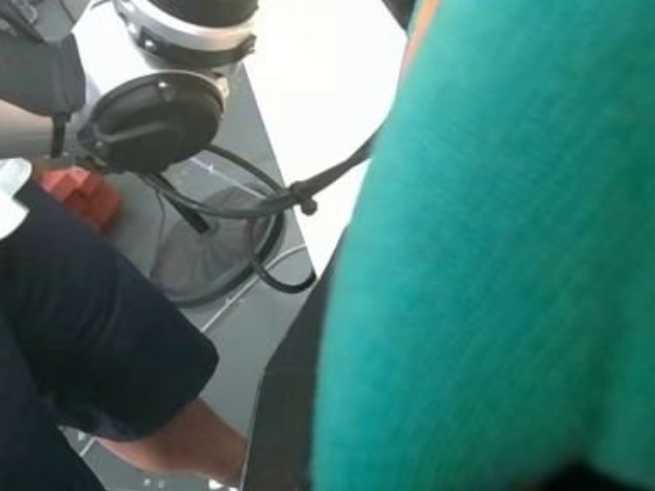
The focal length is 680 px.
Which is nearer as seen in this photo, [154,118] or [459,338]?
[459,338]

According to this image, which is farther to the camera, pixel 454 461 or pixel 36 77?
pixel 36 77

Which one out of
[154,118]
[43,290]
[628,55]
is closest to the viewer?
[628,55]

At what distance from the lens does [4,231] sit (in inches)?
24.00

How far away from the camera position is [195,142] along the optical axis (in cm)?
31.0

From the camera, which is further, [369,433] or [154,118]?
[154,118]

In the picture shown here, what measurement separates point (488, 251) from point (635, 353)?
1.4cm

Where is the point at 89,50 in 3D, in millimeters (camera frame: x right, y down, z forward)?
(-101, -84, 291)

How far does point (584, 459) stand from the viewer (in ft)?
0.18

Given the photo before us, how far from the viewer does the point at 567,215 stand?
0.157ft

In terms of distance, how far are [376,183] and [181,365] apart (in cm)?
81.6

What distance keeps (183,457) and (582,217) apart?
0.95 meters

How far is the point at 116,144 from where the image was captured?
298mm

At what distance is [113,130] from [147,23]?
0.169 feet

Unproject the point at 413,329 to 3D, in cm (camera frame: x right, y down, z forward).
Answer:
(0.7, 0.6, 5.1)

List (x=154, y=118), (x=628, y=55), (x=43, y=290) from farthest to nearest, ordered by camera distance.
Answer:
(x=43, y=290) → (x=154, y=118) → (x=628, y=55)

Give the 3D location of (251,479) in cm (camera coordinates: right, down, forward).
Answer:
(-0.7, 2.1, 6.2)

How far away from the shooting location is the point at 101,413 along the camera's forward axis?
0.81 metres

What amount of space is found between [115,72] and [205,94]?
38 millimetres

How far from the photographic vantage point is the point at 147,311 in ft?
2.63

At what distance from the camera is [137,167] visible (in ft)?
1.03

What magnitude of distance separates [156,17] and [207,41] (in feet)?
0.07

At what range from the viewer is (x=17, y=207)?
611 mm
